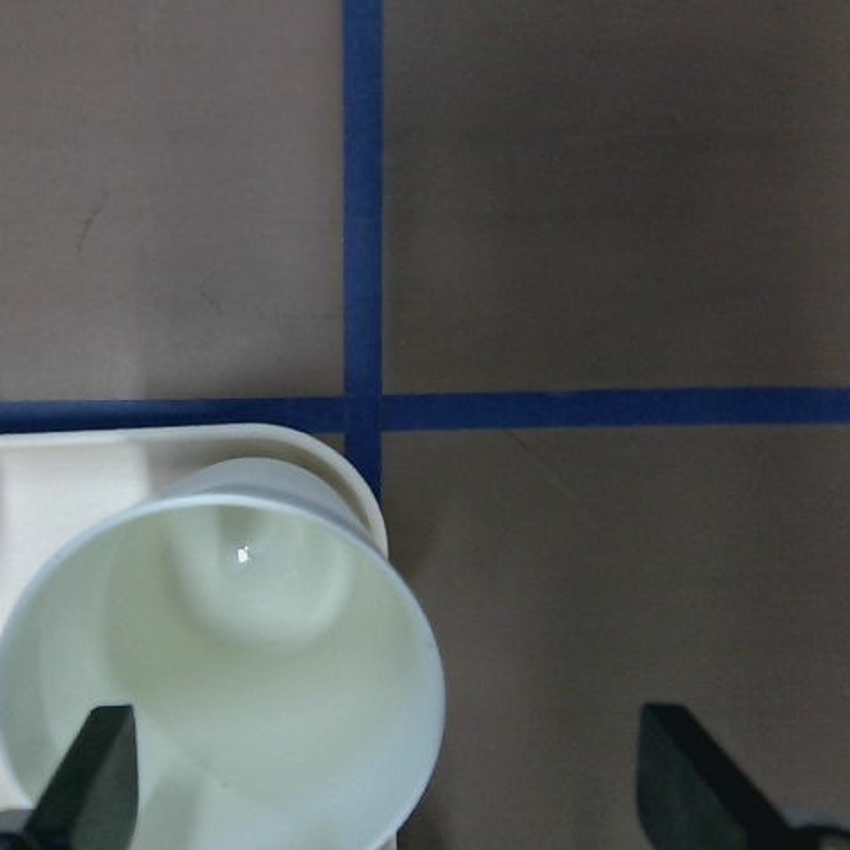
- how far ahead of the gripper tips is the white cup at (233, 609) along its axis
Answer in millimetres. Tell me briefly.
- About 65 mm.
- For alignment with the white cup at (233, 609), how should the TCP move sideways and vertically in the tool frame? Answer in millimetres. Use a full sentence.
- Move the gripper 40 mm to the left and 0 mm up.
